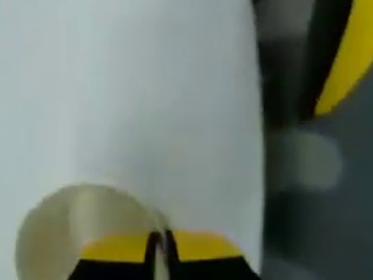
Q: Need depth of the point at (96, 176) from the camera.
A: About 212 millimetres
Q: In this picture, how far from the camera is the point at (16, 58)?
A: About 201 millimetres
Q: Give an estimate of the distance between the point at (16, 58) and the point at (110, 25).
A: About 85 millimetres
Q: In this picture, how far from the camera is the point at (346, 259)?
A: About 202 millimetres
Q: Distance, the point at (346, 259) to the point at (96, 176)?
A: About 219 millimetres
